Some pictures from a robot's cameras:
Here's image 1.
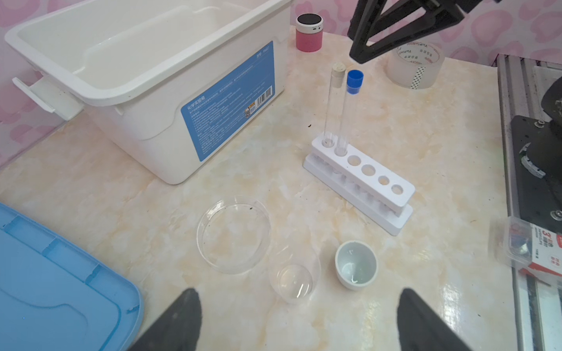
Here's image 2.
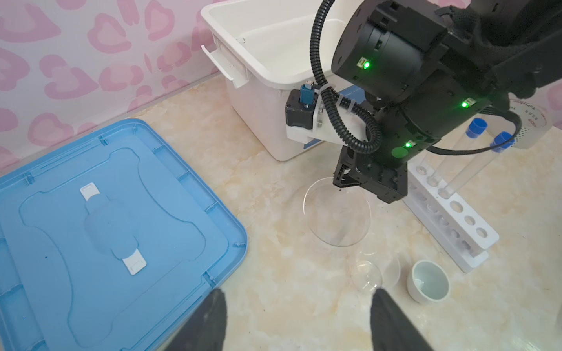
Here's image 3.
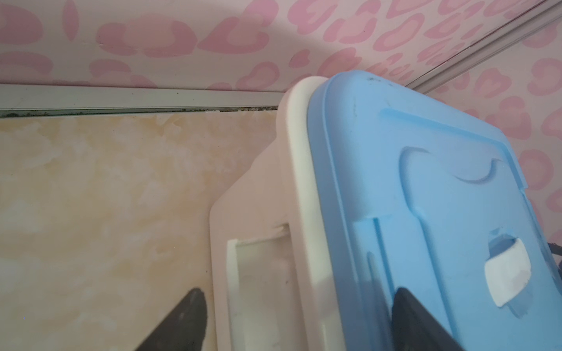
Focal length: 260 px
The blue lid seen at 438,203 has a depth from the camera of 147 mm.
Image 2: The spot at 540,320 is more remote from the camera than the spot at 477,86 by 144 mm.
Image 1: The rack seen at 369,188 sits 315 mm from the camera.
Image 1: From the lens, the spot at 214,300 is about 305 mm away.
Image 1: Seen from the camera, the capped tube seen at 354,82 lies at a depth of 249 mm.
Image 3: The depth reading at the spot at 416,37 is 367 mm.
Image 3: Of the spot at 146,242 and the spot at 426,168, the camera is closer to the spot at 426,168.
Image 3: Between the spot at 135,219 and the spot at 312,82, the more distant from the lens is the spot at 135,219.
